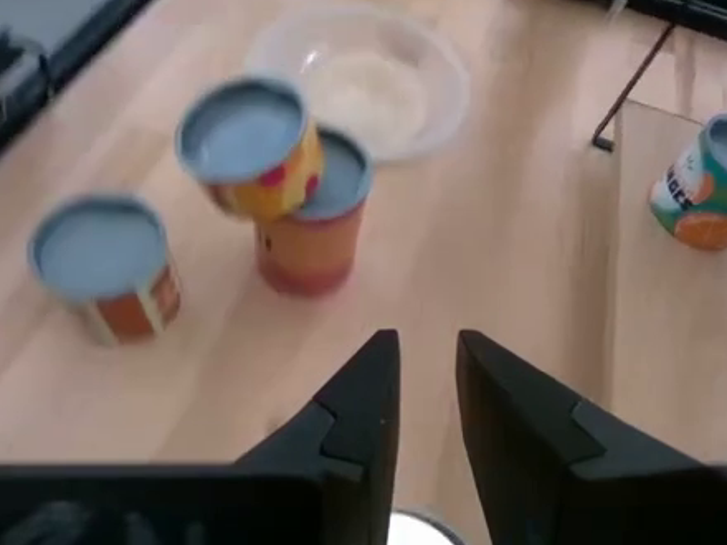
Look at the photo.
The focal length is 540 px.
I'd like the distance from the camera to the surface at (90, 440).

273 millimetres.

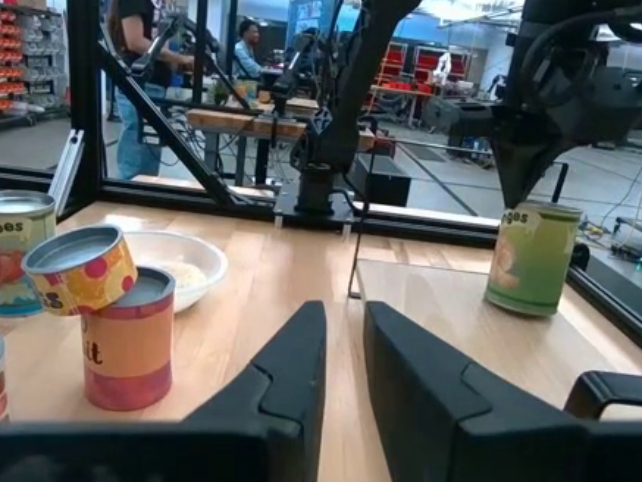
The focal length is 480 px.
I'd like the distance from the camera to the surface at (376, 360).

94 millimetres.

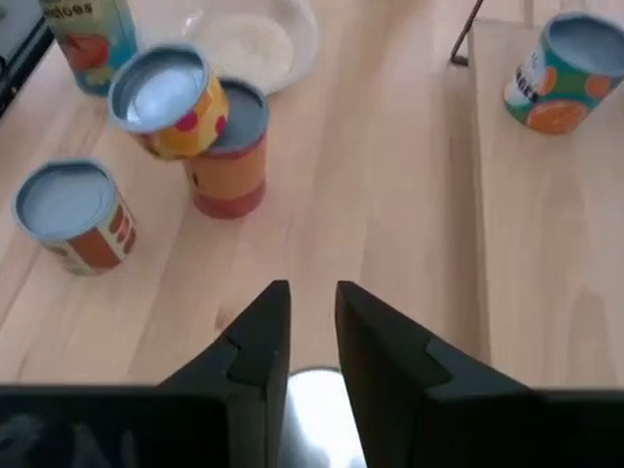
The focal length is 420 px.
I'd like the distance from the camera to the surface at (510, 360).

251 millimetres.

